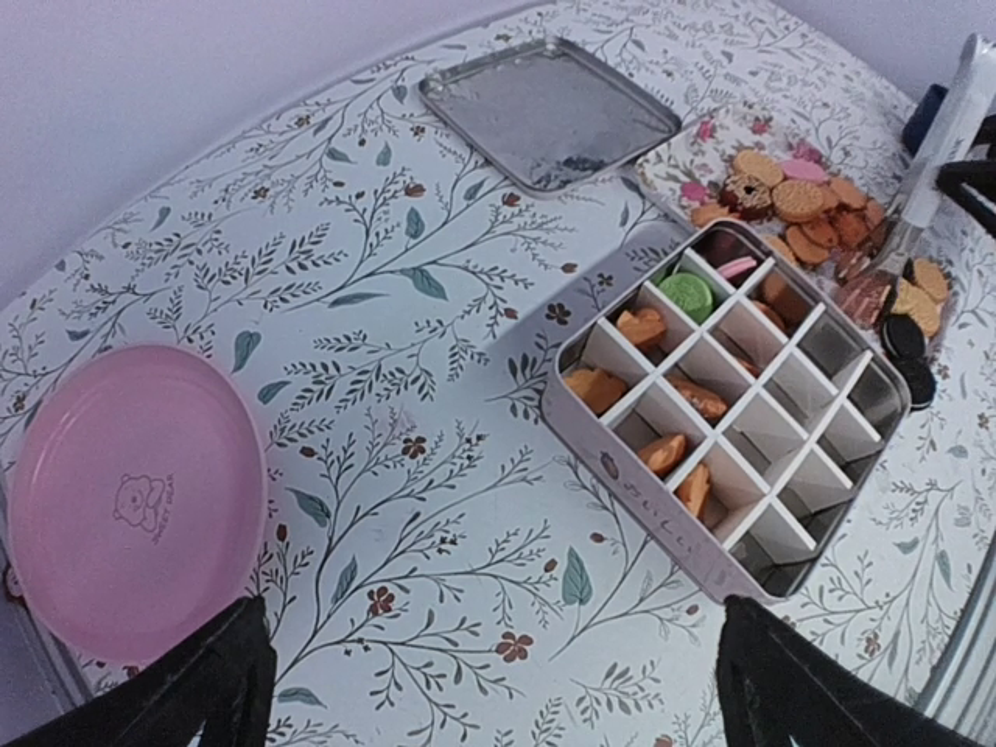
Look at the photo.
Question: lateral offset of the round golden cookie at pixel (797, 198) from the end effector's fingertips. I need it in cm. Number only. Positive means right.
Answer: 25.5

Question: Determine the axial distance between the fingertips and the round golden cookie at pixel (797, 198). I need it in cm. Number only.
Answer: 34.4

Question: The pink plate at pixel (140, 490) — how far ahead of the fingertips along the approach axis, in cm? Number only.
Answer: 15.2

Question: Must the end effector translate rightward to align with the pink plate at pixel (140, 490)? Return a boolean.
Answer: false

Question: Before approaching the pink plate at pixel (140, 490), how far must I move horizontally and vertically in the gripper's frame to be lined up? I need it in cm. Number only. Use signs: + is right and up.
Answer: [-22.1, -10.1]

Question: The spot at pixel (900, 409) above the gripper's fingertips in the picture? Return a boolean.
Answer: true

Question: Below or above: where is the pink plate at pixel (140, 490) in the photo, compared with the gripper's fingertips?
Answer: above

